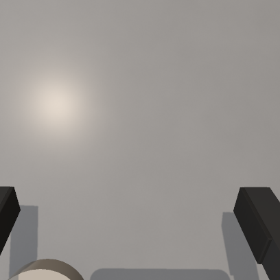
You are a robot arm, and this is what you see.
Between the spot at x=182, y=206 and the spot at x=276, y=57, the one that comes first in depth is the spot at x=182, y=206.
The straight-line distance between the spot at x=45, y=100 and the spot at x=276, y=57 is 16.2 centimetres.
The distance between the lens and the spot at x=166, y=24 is 18.4 centimetres.
